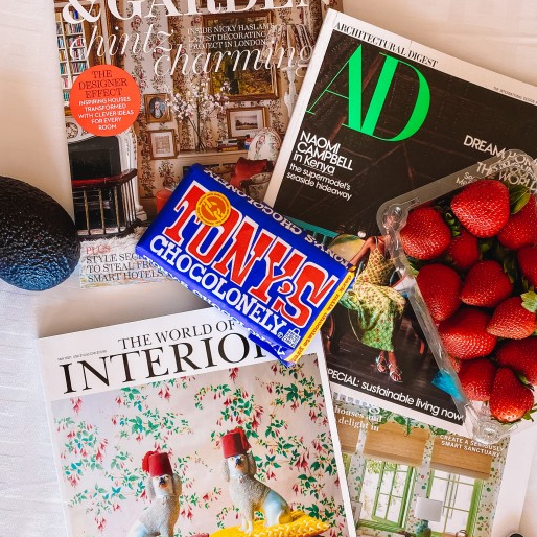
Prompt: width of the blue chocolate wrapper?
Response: 8.3 cm

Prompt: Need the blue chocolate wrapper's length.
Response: 14.8 cm

